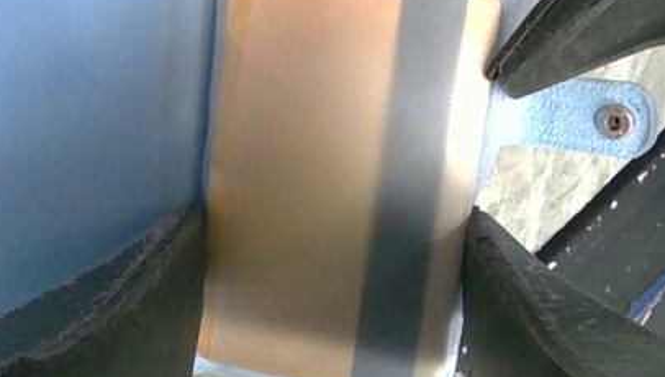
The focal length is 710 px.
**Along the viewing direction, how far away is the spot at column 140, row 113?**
0.14 m

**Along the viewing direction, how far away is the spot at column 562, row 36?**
0.12 m

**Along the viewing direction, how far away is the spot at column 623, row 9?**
0.11 m

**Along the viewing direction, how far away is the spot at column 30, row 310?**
0.09 m

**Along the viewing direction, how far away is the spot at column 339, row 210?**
0.14 m

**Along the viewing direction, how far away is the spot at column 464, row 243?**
0.14 m

